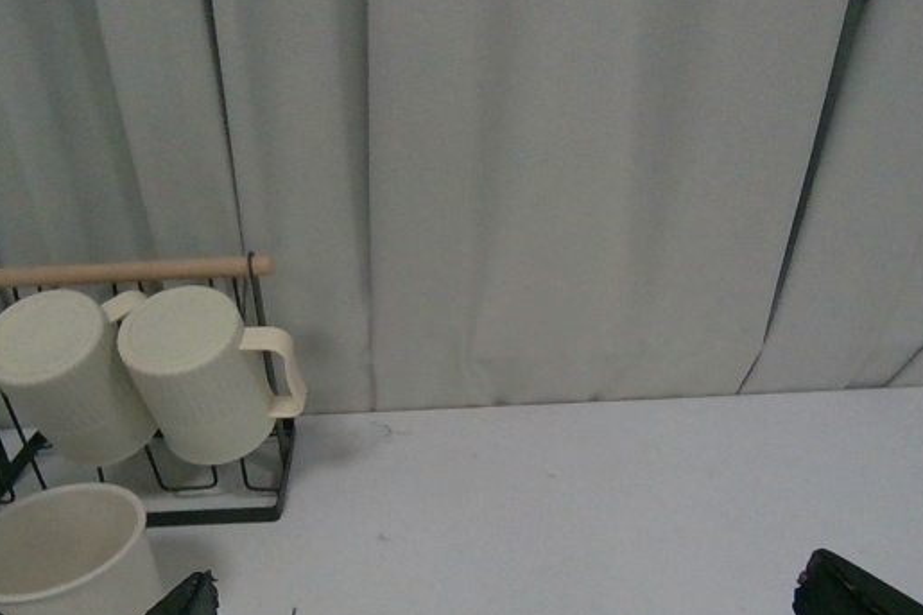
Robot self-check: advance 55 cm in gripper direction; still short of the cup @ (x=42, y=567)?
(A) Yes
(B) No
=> (B) No
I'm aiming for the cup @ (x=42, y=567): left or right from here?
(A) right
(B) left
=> (B) left
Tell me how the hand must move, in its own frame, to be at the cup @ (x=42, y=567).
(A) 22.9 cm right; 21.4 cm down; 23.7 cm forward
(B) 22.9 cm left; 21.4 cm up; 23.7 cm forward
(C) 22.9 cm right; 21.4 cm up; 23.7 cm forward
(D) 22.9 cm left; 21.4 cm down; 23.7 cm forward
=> (D) 22.9 cm left; 21.4 cm down; 23.7 cm forward
